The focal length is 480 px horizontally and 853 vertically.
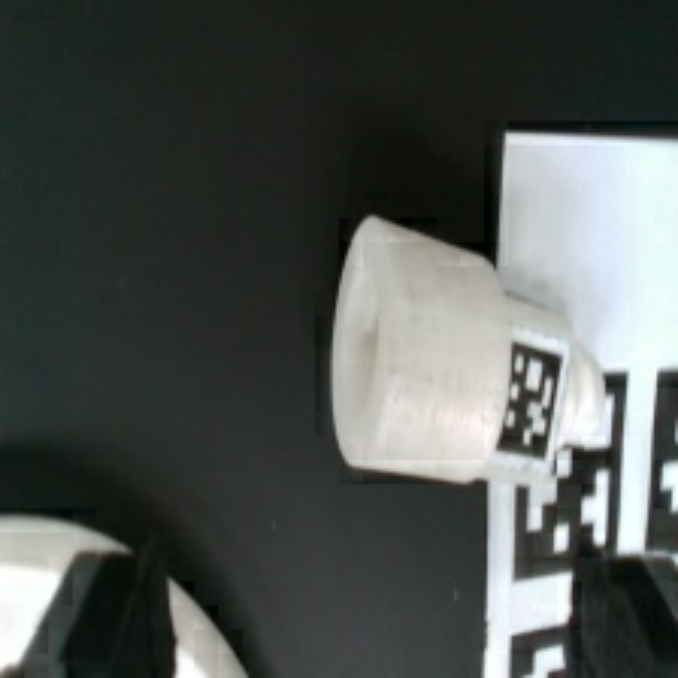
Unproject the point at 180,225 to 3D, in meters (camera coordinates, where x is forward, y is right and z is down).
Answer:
(0.158, -0.054, -0.020)

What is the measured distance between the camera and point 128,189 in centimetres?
15.4

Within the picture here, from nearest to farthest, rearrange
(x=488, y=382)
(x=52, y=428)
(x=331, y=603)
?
1. (x=488, y=382)
2. (x=52, y=428)
3. (x=331, y=603)

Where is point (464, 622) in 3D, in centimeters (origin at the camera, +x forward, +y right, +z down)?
(19.1, 4.8, 6.4)

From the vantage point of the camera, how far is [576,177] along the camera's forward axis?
181mm

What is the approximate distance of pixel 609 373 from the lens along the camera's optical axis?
0.19 meters

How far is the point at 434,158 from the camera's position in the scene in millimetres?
171

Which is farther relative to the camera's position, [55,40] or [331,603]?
[331,603]

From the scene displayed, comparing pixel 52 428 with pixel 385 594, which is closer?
pixel 52 428

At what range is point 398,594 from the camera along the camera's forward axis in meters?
0.18

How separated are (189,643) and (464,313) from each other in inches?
4.33

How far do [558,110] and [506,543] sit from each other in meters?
0.10

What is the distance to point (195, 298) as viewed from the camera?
0.529ft

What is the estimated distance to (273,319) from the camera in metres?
0.17

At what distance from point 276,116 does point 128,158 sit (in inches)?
1.88

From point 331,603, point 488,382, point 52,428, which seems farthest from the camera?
point 331,603

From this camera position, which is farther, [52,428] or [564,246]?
[564,246]

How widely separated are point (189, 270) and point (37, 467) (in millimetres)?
61

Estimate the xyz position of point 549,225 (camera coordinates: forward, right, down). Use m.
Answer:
(0.181, 0.078, -0.023)

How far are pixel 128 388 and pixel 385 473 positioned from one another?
0.301ft

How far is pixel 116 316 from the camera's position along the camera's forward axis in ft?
0.52

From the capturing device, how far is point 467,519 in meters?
0.19

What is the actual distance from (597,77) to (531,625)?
123mm
